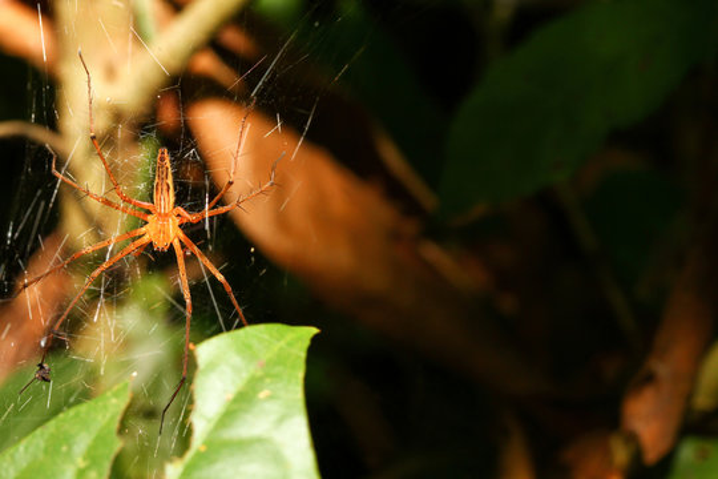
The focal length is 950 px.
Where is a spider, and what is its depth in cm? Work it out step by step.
Location: (148, 234)
Edge pixels: (20, 391), (251, 104)
Size in pixels = √((251 − 20)² + (391 − 104)²) = 368 px
Actual size ≈ 5.4 cm
Depth = focal length × actual size ÷ size in pixels = 950 × 5.4 ÷ 368 = 13.9 cm
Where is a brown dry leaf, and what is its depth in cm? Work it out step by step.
Location: (351, 245)
Edge pixels: (189, 107), (535, 391)
Size in pixels = √((535 − 189)² + (391 − 107)²) = 448 px
Actual size ≈ 8.1 cm
Depth = focal length × actual size ÷ size in pixels = 950 × 8.1 ÷ 448 = 17.2 cm
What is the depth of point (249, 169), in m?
0.143
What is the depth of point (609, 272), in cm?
20.9
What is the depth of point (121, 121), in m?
0.129
